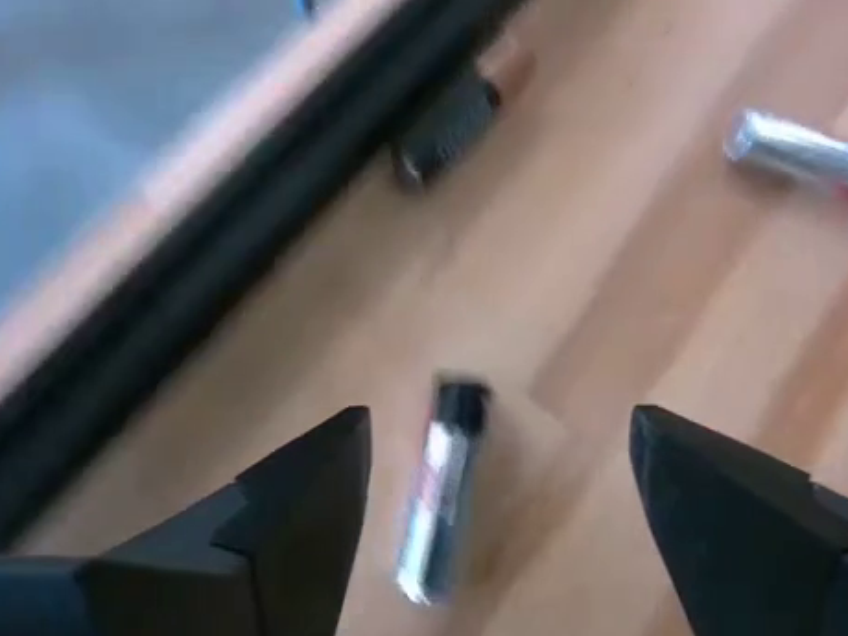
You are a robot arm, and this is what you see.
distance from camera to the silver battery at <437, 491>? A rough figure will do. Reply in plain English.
The silver battery at <437, 491> appears at a camera distance of 133 millimetres.
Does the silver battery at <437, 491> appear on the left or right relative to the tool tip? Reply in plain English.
In this image, the silver battery at <437, 491> sits on the gripper's left.
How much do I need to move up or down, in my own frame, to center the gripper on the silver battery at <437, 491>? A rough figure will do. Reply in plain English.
The TCP, moving up or down in the tool frame to center on the silver battery at <437, 491>, needs to go 24 millimetres down.
